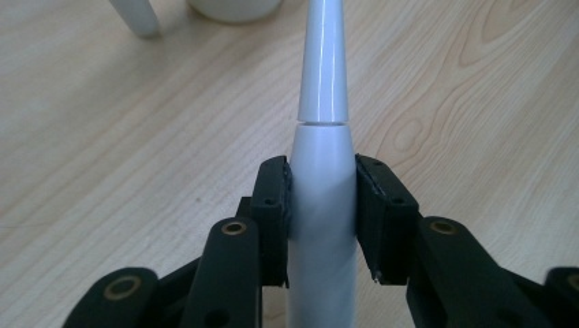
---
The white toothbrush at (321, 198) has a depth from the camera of 0.091m.
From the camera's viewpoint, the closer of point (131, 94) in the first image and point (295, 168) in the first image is point (295, 168) in the first image.
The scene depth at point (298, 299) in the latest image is 0.101m.
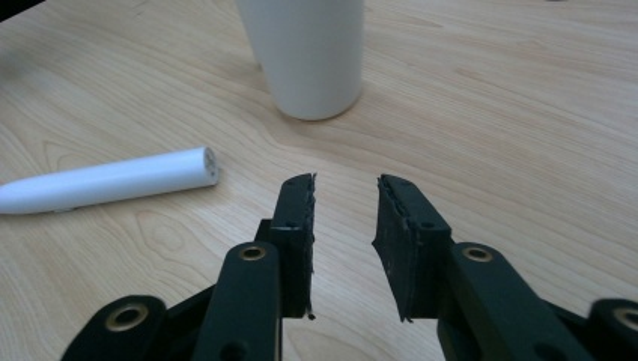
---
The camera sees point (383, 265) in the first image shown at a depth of 0.079m.
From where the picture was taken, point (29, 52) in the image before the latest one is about 0.172m away.
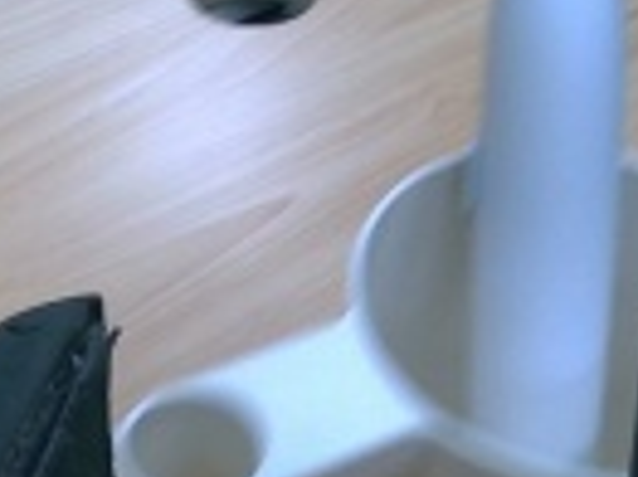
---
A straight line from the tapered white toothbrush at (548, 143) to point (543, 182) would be 0.006m long.
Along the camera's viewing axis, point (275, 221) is 0.320m out.
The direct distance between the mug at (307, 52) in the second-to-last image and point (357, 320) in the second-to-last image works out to 0.149m.
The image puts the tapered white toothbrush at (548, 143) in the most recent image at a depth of 0.171m.
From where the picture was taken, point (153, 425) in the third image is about 0.148m away.
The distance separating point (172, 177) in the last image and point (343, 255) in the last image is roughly 0.062m.
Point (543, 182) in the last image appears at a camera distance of 0.172m.
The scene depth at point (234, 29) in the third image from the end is 0.187m.
